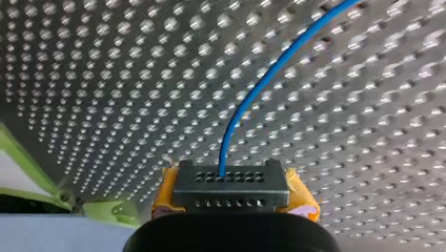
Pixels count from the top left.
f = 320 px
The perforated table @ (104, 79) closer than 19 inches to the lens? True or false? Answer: true
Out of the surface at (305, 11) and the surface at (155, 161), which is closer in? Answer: the surface at (305, 11)
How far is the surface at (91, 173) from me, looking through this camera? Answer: approximately 16.0 inches
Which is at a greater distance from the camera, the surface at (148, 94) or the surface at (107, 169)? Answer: the surface at (107, 169)
